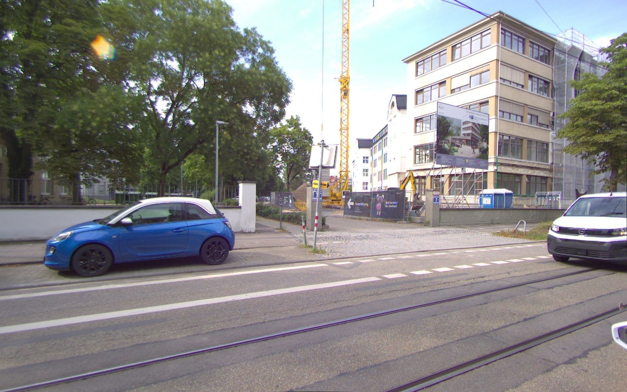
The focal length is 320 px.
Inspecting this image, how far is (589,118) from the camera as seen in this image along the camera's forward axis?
18.5 meters

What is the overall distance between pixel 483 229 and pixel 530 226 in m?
3.09

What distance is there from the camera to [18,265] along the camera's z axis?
6.72 metres

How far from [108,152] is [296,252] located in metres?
14.2

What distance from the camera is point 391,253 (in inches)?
362

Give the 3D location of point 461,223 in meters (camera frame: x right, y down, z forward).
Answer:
(8.27, 1.38, 18.26)

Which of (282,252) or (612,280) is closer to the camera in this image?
(612,280)

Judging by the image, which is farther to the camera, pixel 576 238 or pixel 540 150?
pixel 540 150

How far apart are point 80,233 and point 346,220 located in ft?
46.4

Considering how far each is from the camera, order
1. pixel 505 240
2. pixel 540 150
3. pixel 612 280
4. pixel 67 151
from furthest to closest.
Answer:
pixel 540 150, pixel 67 151, pixel 505 240, pixel 612 280

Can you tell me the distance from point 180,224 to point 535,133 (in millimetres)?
45407

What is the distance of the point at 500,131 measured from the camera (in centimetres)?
3649

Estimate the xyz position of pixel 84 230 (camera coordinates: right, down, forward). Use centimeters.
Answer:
(-440, 59, 611)

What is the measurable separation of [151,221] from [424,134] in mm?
42123

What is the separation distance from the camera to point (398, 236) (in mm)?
13142

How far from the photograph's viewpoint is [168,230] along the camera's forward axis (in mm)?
6810

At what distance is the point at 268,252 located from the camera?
8643 mm

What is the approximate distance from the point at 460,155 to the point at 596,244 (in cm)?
1263

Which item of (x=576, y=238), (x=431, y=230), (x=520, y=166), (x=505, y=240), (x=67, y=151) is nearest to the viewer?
(x=576, y=238)

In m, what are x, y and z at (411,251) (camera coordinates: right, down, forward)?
(2.84, 1.50, 9.53)

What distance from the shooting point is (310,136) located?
4549cm

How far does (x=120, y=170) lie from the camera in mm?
16990

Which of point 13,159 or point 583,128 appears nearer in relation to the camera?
point 13,159
